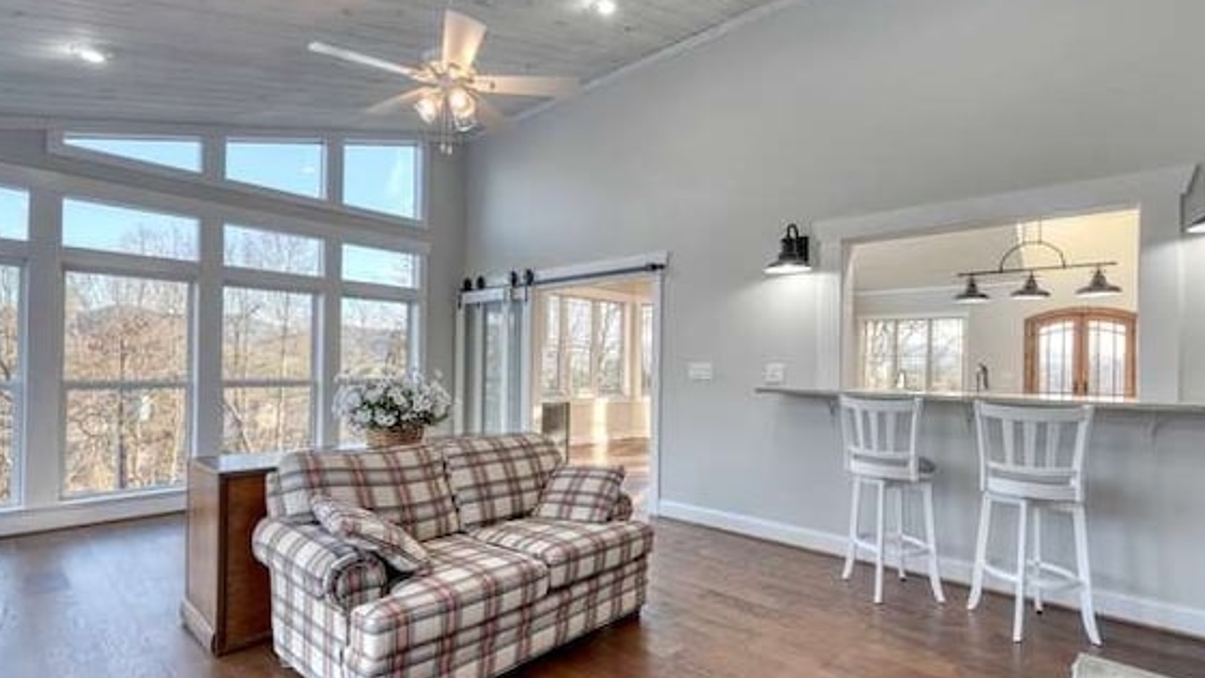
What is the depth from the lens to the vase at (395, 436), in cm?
329.9
